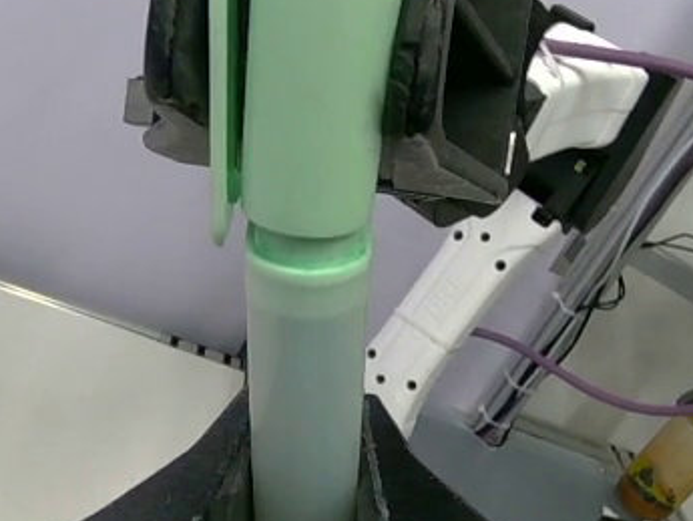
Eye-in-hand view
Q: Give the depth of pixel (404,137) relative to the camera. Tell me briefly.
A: It's 8.1 cm away.
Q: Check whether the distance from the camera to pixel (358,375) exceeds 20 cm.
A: nope
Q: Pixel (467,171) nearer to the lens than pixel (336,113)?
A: nope
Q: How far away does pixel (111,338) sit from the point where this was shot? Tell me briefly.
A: Roughly 76.5 cm from the viewpoint.
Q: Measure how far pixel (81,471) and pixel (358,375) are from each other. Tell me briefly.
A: Estimated: 56.5 cm.
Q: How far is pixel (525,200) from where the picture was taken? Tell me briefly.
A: That's 51.6 cm.
